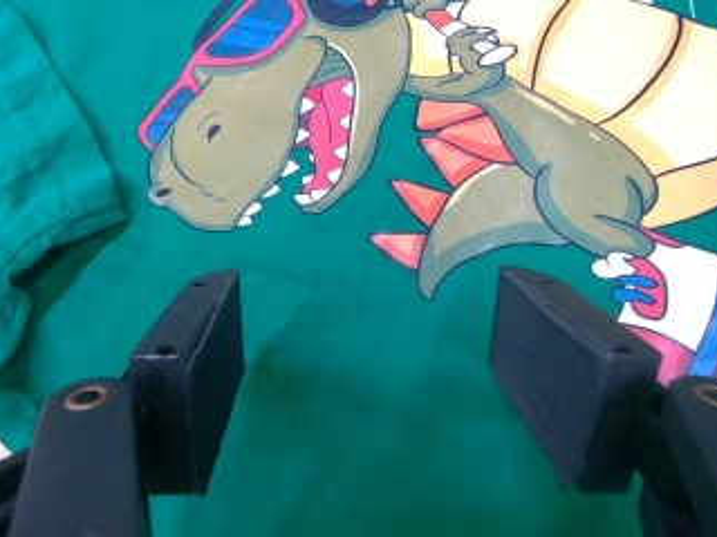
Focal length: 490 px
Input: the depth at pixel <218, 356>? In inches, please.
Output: 3.0
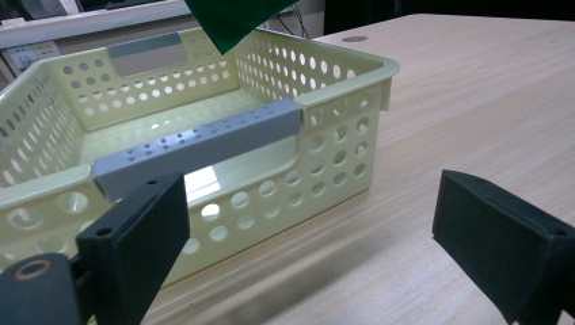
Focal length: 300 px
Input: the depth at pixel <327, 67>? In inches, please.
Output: 8.0
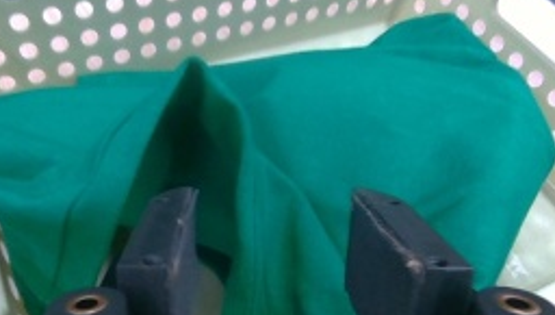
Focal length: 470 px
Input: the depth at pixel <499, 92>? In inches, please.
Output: 8.4
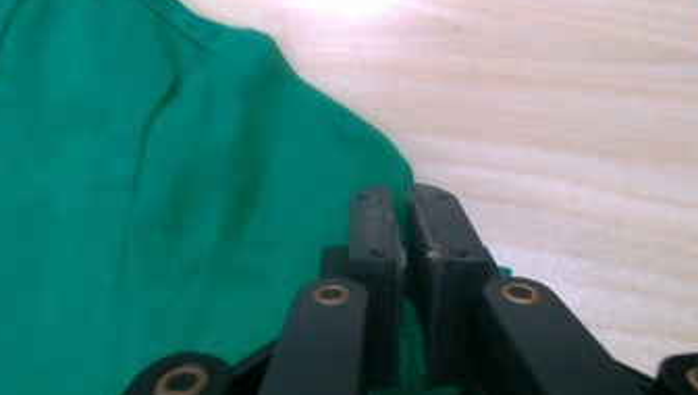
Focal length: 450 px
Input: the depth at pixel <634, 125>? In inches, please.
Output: 5.3
